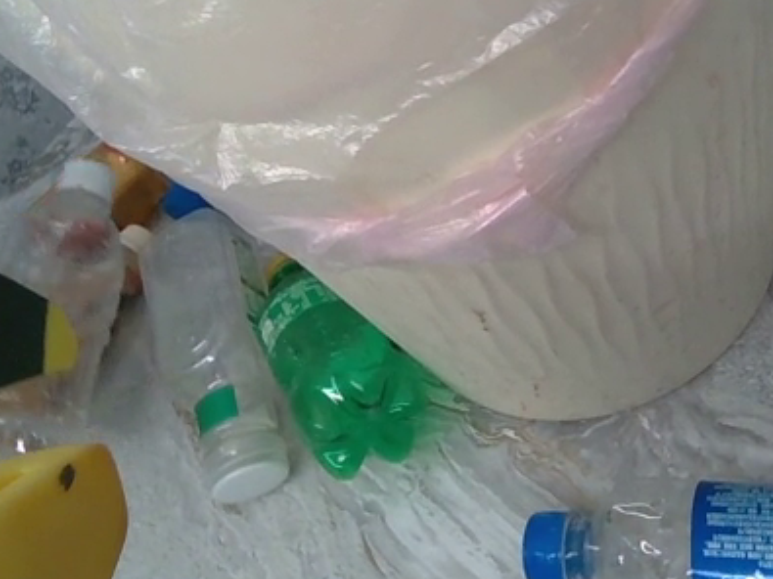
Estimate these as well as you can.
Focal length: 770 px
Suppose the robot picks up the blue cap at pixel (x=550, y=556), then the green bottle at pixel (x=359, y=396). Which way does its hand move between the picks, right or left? left
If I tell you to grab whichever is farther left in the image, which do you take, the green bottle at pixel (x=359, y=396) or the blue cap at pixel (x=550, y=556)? the green bottle
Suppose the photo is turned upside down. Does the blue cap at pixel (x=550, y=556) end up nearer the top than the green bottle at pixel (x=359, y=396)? yes
